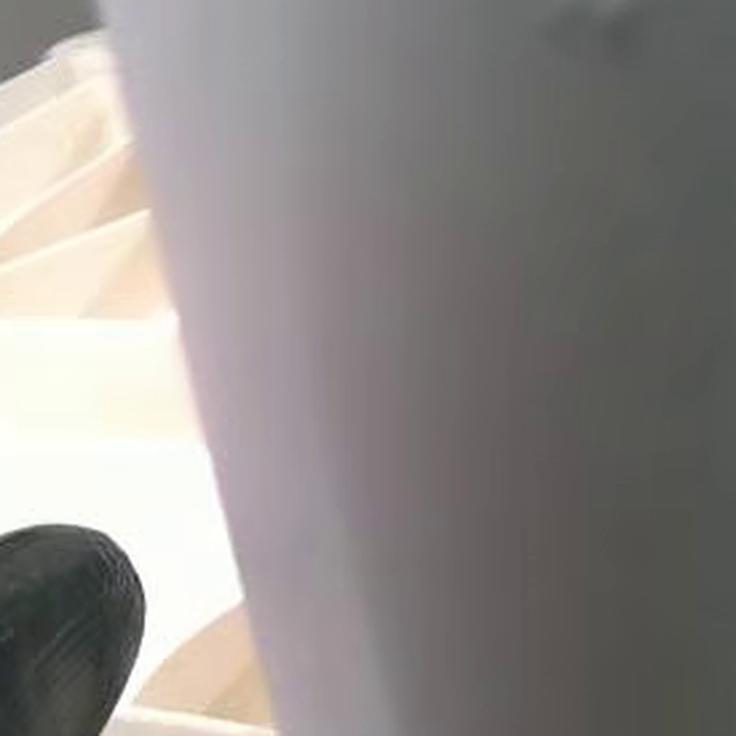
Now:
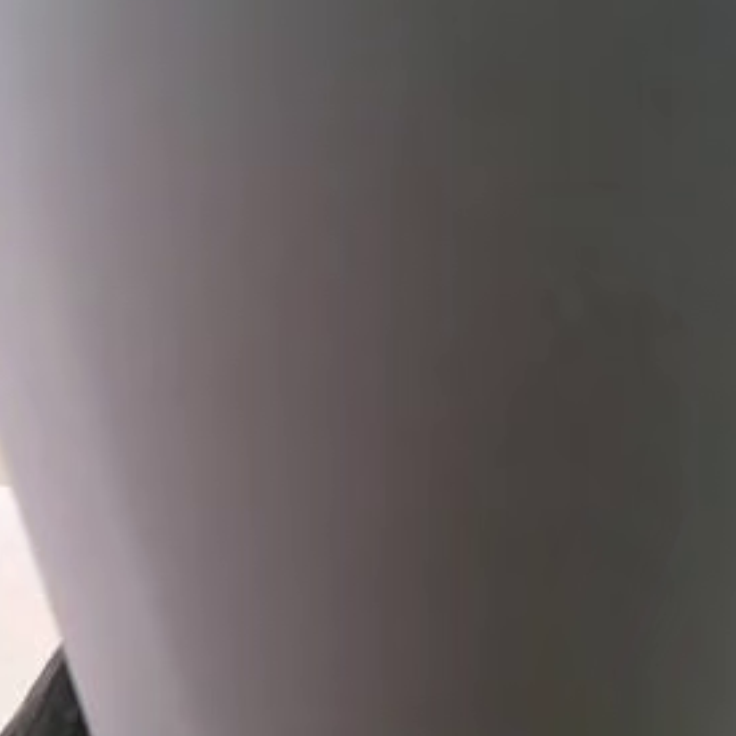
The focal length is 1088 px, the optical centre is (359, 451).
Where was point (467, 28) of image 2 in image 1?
out of view
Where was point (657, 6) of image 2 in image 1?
out of view
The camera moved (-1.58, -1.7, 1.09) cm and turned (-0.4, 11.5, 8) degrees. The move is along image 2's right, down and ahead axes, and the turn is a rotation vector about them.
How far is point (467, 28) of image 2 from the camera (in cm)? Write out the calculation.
Same point in image 1: out of view, so can't triangulate
Depth ~ 4.2 cm
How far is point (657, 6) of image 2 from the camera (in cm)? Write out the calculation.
Same point in image 1: out of view, so can't triangulate
Depth ~ 4.2 cm
